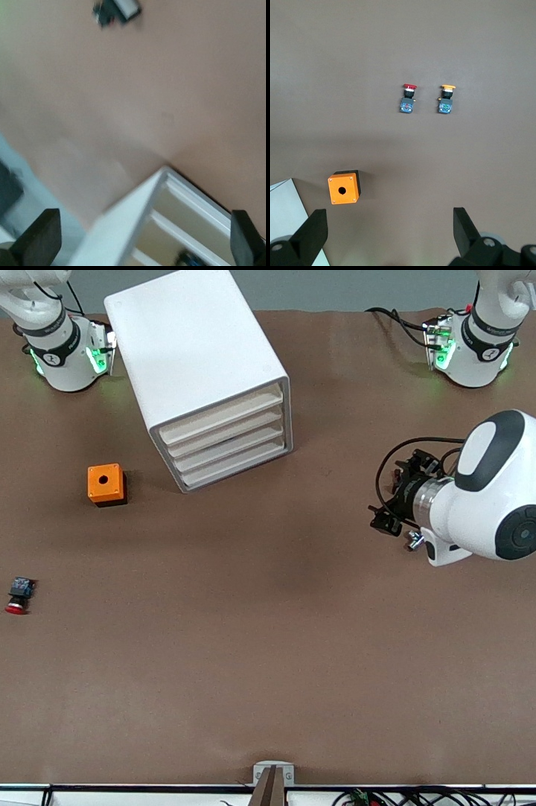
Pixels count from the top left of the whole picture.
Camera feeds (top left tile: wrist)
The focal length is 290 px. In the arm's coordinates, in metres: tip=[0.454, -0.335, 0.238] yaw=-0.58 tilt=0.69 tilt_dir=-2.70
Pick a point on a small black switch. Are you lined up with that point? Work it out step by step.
Small black switch: at (118, 3)
Where the gripper would land if it went straight down: (235, 50)
Gap right in the image: about -0.136 m
Gap up in the image: about 0.049 m
Image right, in the arm's axes = (cos(yaw), sin(yaw)) = (cos(-0.58), sin(-0.58)) = (0.836, -0.548)
Image up, in the arm's axes = (-sin(yaw), cos(yaw)) = (0.548, 0.836)
Move = gap right * image right + gap up * image up = -0.136 * (0.836, -0.548) + 0.049 * (0.548, 0.836) = (-0.087, 0.115) m
Target = tip + move = (0.454, -0.335) + (-0.087, 0.115) = (0.367, -0.220) m
Distance to move = sqrt((-0.087)^2 + 0.115^2) = 0.144 m
Lined up (within 0.02 m)? 0.144 >= 0.02, so no
